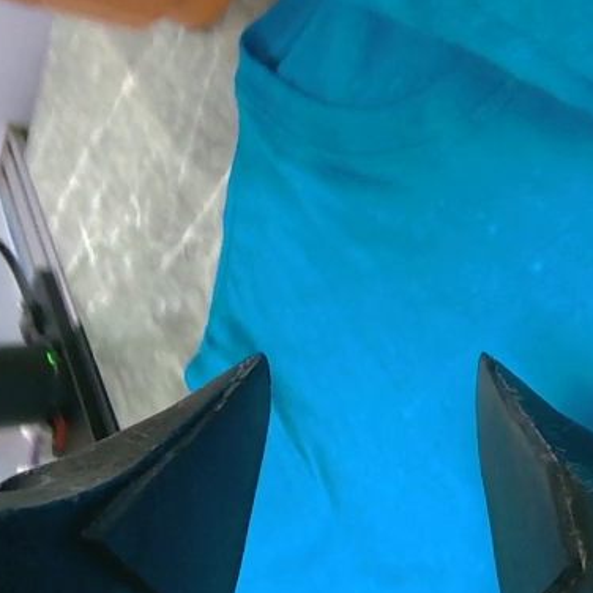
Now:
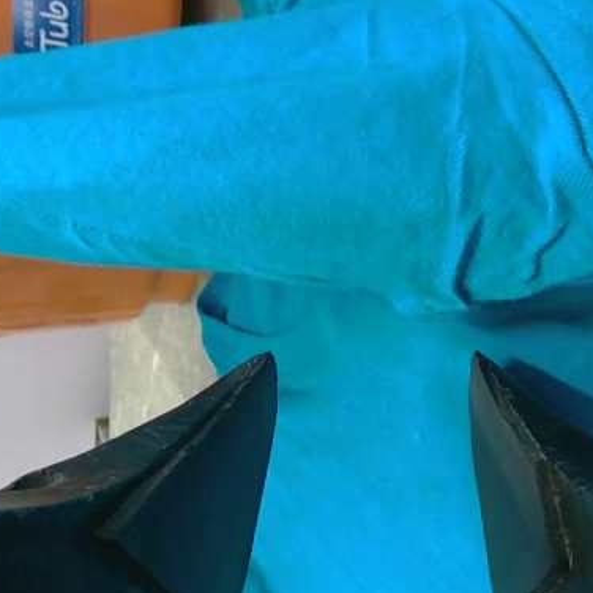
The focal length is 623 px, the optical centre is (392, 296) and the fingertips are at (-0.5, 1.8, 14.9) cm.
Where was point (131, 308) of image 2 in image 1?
[141, 14]
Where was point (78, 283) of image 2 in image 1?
out of view
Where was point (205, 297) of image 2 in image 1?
[251, 35]
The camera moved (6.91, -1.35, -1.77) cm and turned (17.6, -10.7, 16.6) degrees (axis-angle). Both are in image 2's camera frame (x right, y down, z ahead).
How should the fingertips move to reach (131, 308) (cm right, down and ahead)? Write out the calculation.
Match in image 1: (141, 14)
Lens distortion: small
Corrected for the turn = (141, 14) rotated by (-17.6, 10.7, -16.6) degrees = (245, 285)
Disparity in x = 245 − 131 = 114 px
Pixels from centre = 245 − 392 = -147 px
Depth = (focal length × move right − pixels from centre × move ahead) ÷ disparity = (623 × 6.91 − (-147) × (-1.77)) ÷ 114 = (4304.93 − 260.19) ÷ 114 = 4044.74 ÷ 114 = 35.5 cm
Right of the camera = (x − centre x) × depth ÷ focal length = (131 − 392) × 35.5 ÷ 623 = -14.9 cm
Down from the camera = (y − centre y) × depth ÷ focal length = (308 − 296) × 35.5 ÷ 623 = 0.7 cm
From the fingertips = (right, down, depth) − fingertips = (-14.9, 0.7, 35.5) − (-0.5, 1.8, 14.9) = (-14.4, -1.1, 20.6) cm
Between the fingers? no
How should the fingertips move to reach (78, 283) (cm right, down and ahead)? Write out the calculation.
Match in image 1: out of view, so can't triangulate
Estimated depth ≈ 31.8 cm
Right of the camera ≈ -16.2 cm
Down from the camera ≈ -0.7 cm
From the fingertips = (right, down, depth) − fingertips = (-16.2, -0.7, 31.8) − (-0.5, 1.8, 14.9) = (-15.7, -2.5, 16.9) cm
Between the fingers? no
